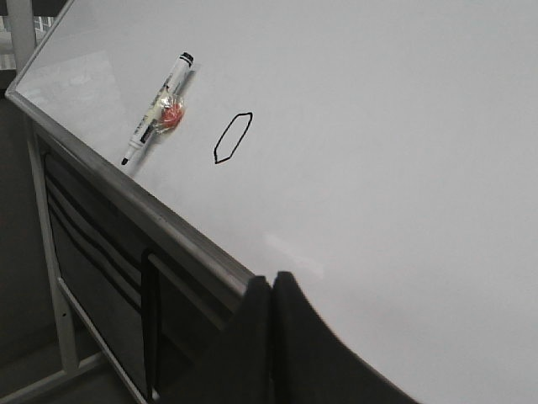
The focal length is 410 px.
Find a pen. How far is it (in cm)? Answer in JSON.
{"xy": [176, 77], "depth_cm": 44.4}
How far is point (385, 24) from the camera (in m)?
0.34
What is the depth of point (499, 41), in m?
0.28
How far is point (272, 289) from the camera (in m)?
0.10
